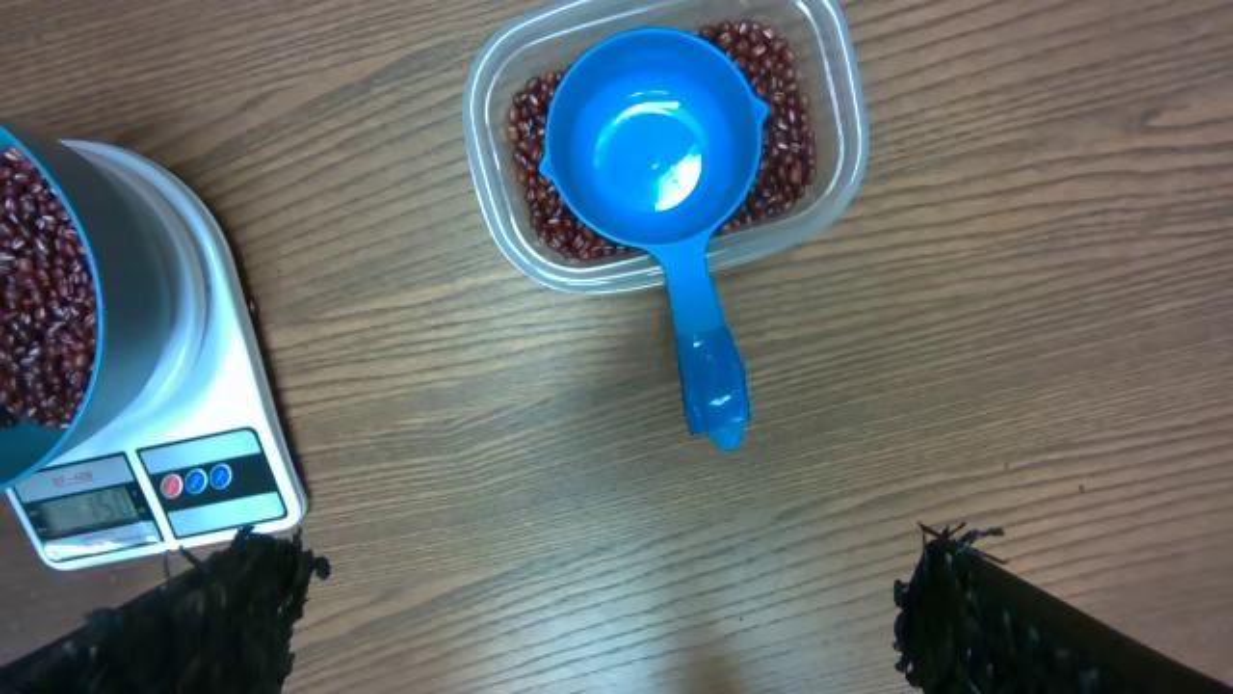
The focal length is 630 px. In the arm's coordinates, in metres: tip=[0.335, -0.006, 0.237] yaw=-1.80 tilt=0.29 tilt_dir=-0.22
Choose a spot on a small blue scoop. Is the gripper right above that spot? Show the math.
Small blue scoop: at (657, 114)
Where the gripper would land: (615, 346)
Gap right in the picture: about 0.020 m
Gap up in the picture: about 0.114 m
Picture right, in the arm's axes = (cos(yaw), sin(yaw)) = (cos(-1.80), sin(-1.80)) = (-0.227, -0.974)
Picture up, in the arm's axes = (-sin(yaw), cos(yaw)) = (0.974, -0.227)
Move = gap right * picture right + gap up * picture up = 0.020 * (-0.227, -0.974) + 0.114 * (0.974, -0.227) = (0.106, -0.045) m
New position = tip + move = (0.335, -0.006) + (0.106, -0.045) = (0.441, -0.051) m
Distance to move = sqrt(0.106^2 + (-0.045)^2) = 0.115 m
Lined up (within 0.02 m)? 0.115 >= 0.02, so no
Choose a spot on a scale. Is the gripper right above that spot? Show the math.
Scale: at (182, 475)
Where the gripper would land: (615, 346)
Gap right in the picture: about -0.233 m
Gap up in the picture: about -0.070 m
Picture right, in the arm's axes = (cos(yaw), sin(yaw)) = (cos(-1.80), sin(-1.80)) = (-0.227, -0.974)
Picture up, in the arm's axes = (-sin(yaw), cos(yaw)) = (0.974, -0.227)
Move = gap right * picture right + gap up * picture up = -0.233 * (-0.227, -0.974) + (-0.070) * (0.974, -0.227) = (-0.015, 0.243) m
New position = tip + move = (0.335, -0.006) + (-0.015, 0.243) = (0.320, 0.237) m
Distance to move = sqrt((-0.015)^2 + 0.243^2) = 0.243 m
Lined up (within 0.02 m)? 0.243 >= 0.02, so no
